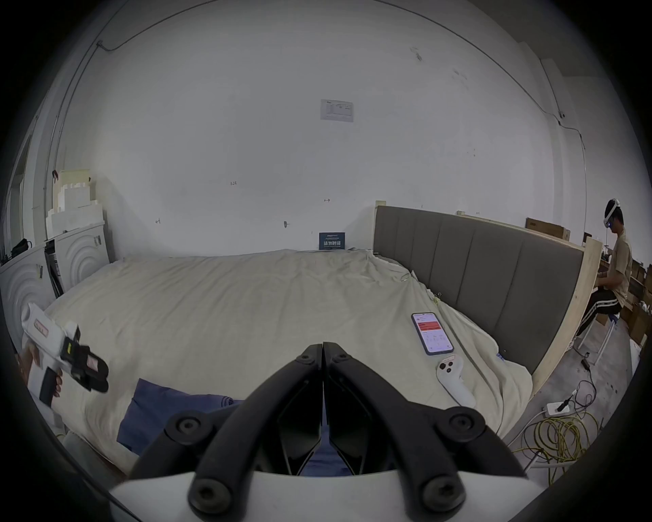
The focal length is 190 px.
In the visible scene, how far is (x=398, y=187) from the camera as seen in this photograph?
1.255 metres

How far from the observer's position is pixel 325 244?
130.2 centimetres

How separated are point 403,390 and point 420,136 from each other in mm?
1572

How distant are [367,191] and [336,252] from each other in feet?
1.567

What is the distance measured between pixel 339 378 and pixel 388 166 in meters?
1.398

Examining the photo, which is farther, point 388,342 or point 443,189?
point 443,189

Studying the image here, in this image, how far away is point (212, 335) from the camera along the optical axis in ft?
1.422

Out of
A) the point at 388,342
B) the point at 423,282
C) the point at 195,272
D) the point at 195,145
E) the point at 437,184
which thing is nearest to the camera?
the point at 388,342

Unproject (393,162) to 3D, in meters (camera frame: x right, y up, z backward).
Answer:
(0.470, 0.691, -1.192)

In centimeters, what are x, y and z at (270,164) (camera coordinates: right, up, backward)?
(-34.8, 60.7, -109.0)

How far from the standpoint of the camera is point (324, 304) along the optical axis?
61.0 cm

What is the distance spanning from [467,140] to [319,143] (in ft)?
4.444

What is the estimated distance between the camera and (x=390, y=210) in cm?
98.1

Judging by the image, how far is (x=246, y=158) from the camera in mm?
1050

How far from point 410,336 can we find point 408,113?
4.912 ft

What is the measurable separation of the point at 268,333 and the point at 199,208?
108.2 centimetres

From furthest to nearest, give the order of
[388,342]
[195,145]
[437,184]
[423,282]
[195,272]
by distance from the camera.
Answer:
[437,184], [195,145], [195,272], [423,282], [388,342]

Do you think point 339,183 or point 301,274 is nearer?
point 301,274

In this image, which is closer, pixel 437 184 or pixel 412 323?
pixel 412 323

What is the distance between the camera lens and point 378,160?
117.4cm

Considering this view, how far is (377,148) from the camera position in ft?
3.762

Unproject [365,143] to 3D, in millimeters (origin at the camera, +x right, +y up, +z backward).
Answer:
(267, 789, -1128)

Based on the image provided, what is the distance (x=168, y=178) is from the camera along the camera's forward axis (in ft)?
3.196
